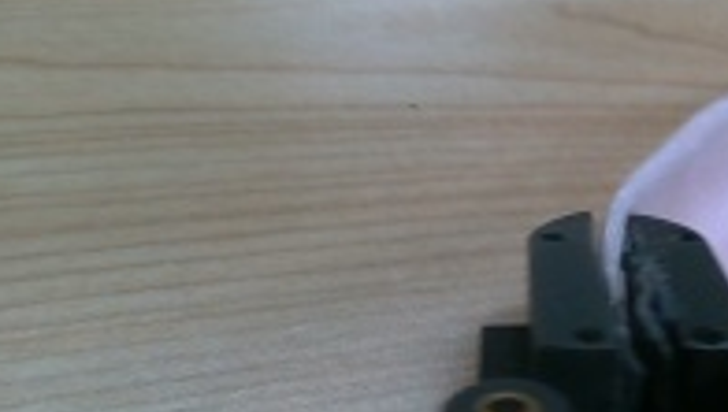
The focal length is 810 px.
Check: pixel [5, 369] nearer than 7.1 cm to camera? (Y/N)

N

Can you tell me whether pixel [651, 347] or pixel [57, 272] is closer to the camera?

Pixel [651, 347], by the look of it.

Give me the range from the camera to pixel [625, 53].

About 14.0 cm.

